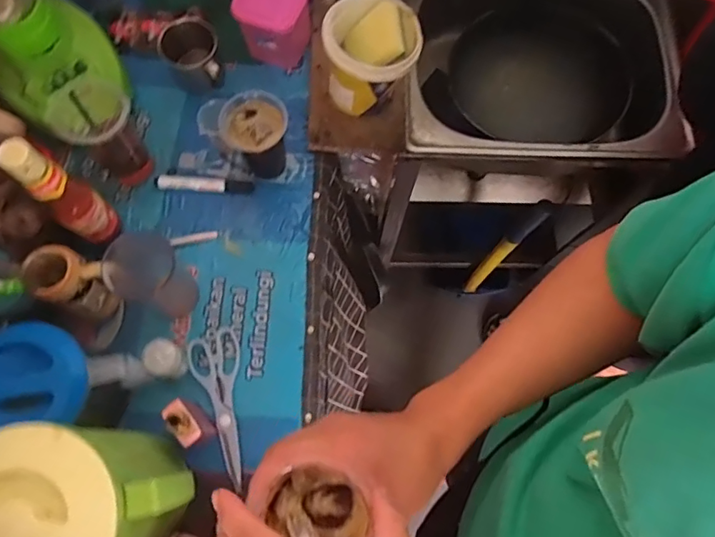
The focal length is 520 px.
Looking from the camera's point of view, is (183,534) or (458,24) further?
(458,24)

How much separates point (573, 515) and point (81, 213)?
630 mm

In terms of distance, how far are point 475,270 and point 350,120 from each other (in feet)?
2.161

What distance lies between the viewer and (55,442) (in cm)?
43.2

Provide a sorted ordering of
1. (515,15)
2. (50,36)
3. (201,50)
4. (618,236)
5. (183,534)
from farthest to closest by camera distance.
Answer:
1. (515,15)
2. (201,50)
3. (50,36)
4. (183,534)
5. (618,236)

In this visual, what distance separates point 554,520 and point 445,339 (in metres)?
1.167

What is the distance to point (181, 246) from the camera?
737 millimetres

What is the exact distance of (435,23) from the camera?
0.999 m

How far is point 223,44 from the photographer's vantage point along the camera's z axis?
3.197 feet

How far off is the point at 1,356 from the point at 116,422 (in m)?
0.171

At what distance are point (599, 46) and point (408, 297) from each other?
74.5 centimetres

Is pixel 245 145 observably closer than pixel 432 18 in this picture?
Yes

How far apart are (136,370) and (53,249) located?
7.02 inches

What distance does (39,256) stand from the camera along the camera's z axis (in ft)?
1.987

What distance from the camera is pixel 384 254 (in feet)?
4.075

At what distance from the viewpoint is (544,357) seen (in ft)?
1.225

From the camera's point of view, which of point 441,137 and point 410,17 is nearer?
point 410,17

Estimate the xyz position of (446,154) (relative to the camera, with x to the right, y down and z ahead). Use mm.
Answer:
(142, -183, 832)

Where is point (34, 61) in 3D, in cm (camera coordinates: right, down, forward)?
(-43.8, -28.1, 70.2)

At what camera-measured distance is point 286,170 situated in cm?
78.8

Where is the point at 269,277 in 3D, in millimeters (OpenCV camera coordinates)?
(-125, 13, 737)

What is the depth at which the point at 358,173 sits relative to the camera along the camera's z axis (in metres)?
1.231

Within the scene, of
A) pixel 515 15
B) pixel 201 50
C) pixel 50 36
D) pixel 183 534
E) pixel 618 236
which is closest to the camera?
pixel 618 236
